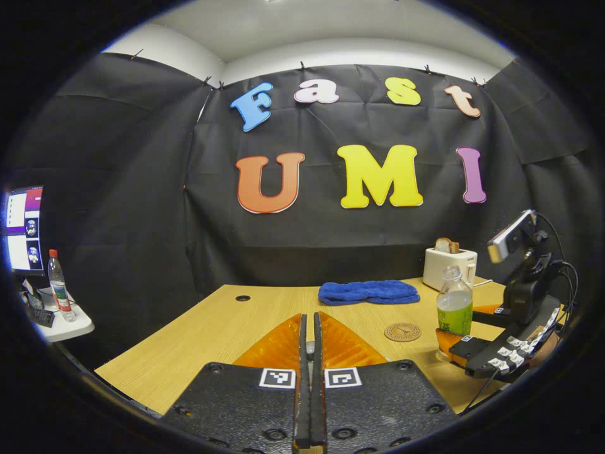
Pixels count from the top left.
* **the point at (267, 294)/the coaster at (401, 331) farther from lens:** point at (267, 294)
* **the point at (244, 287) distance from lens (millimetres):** 746
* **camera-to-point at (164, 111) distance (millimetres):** 652
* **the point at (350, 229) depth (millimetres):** 731
